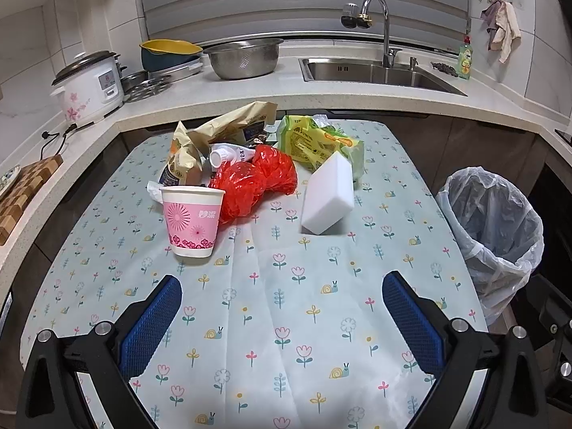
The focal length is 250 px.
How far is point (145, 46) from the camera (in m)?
0.77
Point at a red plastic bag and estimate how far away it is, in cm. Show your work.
Pixel: (277, 166)
Edges: (269, 190), (280, 152)
Apparent size = sqrt((280 - 269)^2 + (190 - 152)^2) = 40 px
True size ≈ 5.9 cm
Depth = focal length * true size / apparent size = 250 * 5.9 / 40 = 36.9 cm
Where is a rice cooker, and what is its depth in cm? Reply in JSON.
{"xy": [88, 90], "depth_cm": 54.3}
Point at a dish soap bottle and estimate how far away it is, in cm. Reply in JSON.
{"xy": [465, 60], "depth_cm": 76.8}
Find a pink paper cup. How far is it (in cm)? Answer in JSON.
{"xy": [190, 208], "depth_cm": 27.9}
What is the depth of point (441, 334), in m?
0.06
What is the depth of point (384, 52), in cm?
84.4
